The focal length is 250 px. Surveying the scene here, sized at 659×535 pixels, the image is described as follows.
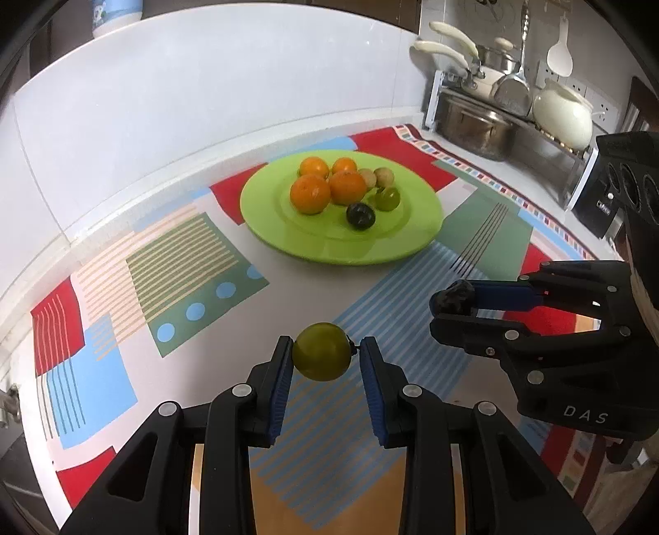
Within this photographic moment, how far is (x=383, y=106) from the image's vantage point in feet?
1.328

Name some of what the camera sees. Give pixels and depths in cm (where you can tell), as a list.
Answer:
- green plum (322,351): 10.6 cm
- dark plum (361,214): 22.3 cm
- green plate (412,243): 21.2 cm
- white pot (562,113)
- patterned cloth (185,264): 20.9 cm

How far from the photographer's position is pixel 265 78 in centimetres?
23.3

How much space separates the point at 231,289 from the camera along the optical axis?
0.195m

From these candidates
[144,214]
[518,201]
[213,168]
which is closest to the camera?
[144,214]

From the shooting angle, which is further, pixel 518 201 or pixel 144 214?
pixel 518 201

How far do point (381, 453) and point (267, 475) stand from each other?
0.226 feet

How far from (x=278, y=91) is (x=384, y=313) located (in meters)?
0.298

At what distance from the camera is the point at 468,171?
37.1 centimetres

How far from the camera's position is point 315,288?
7.84 inches

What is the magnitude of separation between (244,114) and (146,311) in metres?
0.248

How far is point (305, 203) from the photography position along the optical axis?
0.763ft

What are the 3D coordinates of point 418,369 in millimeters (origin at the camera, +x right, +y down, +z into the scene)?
(63, 62, 159)

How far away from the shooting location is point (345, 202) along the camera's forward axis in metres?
0.254

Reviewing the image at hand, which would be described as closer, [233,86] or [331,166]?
[233,86]

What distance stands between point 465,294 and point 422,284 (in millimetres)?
77

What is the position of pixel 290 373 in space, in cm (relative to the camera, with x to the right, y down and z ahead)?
(-1.6, 4.1, 10.5)

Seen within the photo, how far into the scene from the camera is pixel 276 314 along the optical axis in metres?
0.183
